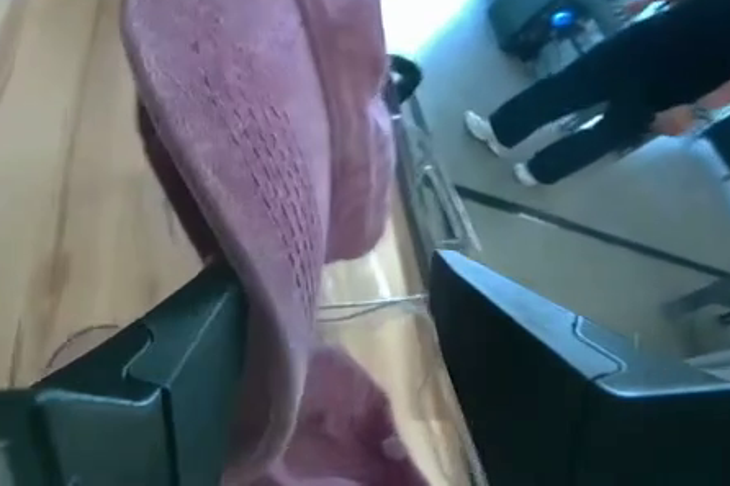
**Which gripper-frame move puts the fingers right at the hat at 257,49, in centimeters? Format: JSON Positive means right and down and forward.**
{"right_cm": -2.0, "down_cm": -4.4, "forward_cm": 3.0}

